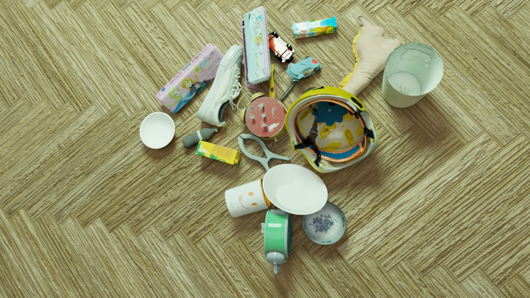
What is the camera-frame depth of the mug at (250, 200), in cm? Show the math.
Edge pixels: (226, 206), (264, 193)
True span across the line of sight ≈ 10.8 cm
Span in the image = √((264 − 226)² + (206 − 193)²) = 40 px
Focal length ≈ 380 px
Distance = focal length × true span ÷ span in the image = 380 × 10.8 ÷ 40 = 102.6 cm
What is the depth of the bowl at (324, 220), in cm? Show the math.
Edge pixels: (306, 235), (344, 213)
True span across the line of sight ≈ 11.5 cm
Span in the image = √((344 − 306)² + (235 − 213)²) = 44 px
Distance = focal length × true span ÷ span in the image = 380 × 11.5 ÷ 44 = 99.3 cm
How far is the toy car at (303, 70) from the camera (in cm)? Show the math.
Edge pixels: (289, 75), (318, 60)
True span across the line of sight ≈ 9.2 cm
Span in the image = √((318 − 289)² + (75 − 60)²) = 33 px
Distance = focal length × true span ÷ span in the image = 380 × 9.2 ÷ 33 = 105.9 cm
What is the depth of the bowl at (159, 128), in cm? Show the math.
Edge pixels: (157, 111), (157, 149)
True span across the line of sight ≈ 11.2 cm
Span in the image = 149 − 111 = 38 px
Distance = focal length × true span ÷ span in the image = 380 × 11.2 ÷ 38 = 112.0 cm
